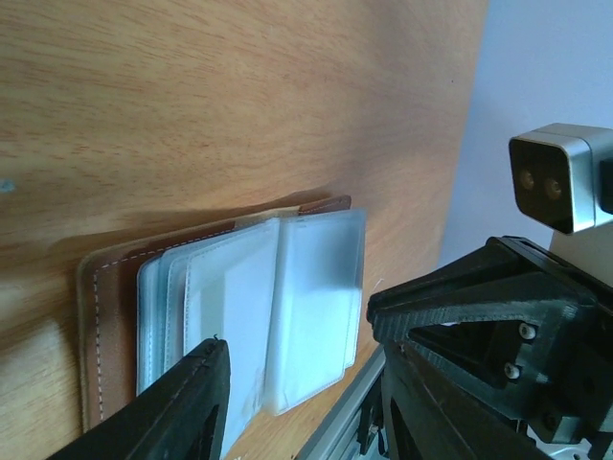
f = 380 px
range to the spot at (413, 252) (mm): 457
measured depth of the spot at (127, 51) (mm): 93
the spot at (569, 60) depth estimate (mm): 559
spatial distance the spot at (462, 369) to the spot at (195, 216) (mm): 135
